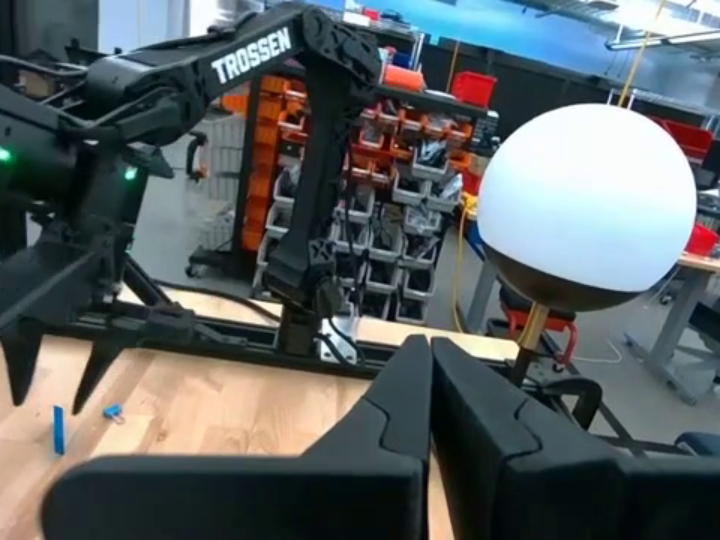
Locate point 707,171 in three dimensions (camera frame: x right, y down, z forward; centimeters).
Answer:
(293.7, -83.1, 395.2)

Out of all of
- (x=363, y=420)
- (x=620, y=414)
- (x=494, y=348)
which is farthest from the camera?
(x=620, y=414)

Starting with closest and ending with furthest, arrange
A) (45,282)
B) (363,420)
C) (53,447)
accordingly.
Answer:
(363,420)
(45,282)
(53,447)

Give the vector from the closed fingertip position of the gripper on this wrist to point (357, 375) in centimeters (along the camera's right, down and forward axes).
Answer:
(-1.7, 12.5, 55.4)

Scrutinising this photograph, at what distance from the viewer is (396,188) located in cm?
220.7

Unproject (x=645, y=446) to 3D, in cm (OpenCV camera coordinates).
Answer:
(126.1, 77.7, 206.9)

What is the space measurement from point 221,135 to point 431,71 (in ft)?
8.366

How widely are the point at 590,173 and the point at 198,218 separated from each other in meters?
3.376

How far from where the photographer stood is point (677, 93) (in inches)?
180.52

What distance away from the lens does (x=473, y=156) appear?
2.297 metres

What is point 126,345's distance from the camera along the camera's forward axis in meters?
0.382

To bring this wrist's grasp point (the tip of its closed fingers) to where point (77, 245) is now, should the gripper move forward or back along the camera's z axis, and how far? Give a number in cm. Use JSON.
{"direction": "forward", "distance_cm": 23.8}

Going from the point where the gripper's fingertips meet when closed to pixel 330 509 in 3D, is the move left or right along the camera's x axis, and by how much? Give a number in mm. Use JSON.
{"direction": "left", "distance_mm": 17}

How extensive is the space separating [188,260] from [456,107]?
1722 mm

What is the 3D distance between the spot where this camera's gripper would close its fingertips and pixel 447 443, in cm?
2.7

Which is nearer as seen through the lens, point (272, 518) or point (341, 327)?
point (272, 518)

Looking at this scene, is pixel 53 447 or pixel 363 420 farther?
pixel 53 447

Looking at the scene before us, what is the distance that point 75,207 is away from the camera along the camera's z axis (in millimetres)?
353

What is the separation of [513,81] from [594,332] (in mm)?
2536

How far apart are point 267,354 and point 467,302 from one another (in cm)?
238.9

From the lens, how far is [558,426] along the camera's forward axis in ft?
0.208

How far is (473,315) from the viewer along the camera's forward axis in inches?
106.23

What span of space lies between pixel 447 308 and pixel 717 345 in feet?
5.009

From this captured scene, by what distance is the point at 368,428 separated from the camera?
6.4 cm

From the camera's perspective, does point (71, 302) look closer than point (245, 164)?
Yes

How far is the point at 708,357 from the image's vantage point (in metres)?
2.745

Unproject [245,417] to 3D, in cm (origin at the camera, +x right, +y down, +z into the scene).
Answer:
(-12.9, 16.7, 55.0)
